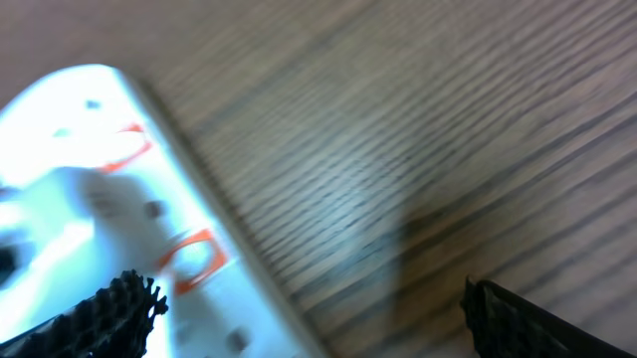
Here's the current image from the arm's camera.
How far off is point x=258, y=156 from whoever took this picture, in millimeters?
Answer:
137 mm.
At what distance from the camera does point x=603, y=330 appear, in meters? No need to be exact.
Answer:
0.10 m.
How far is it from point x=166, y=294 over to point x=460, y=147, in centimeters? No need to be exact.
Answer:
12 cm.
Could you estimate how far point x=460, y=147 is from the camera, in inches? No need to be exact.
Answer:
5 in.
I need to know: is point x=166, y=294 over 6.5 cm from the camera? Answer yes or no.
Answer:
Yes.
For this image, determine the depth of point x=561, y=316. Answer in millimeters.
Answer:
106 mm.
